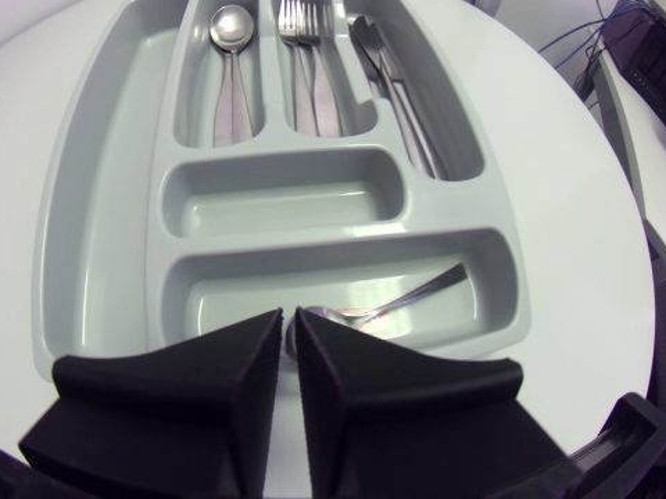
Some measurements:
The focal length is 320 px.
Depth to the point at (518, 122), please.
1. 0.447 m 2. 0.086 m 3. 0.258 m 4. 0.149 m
3.
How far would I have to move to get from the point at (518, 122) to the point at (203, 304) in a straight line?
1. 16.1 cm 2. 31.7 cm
2.
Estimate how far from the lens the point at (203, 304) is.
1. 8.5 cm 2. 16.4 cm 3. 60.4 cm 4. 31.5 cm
2.
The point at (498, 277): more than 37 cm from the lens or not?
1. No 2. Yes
1.
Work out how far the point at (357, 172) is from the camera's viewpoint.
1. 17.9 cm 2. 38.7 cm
1.
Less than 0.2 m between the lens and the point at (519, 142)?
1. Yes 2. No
2.
